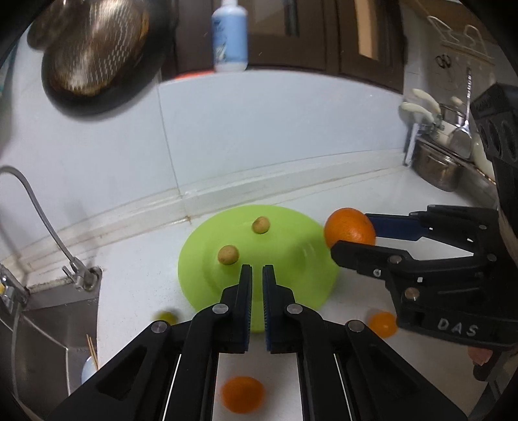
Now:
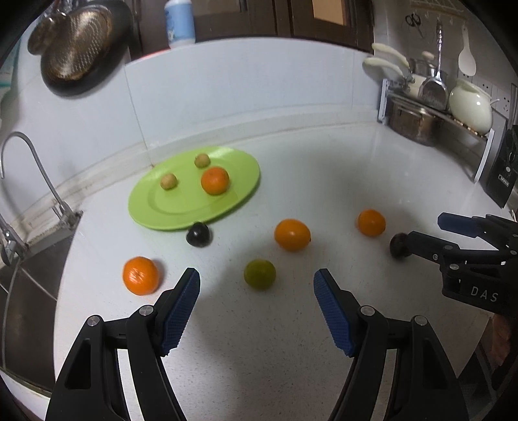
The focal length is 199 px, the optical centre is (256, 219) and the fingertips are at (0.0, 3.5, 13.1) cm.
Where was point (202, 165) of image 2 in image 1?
[262, 231]
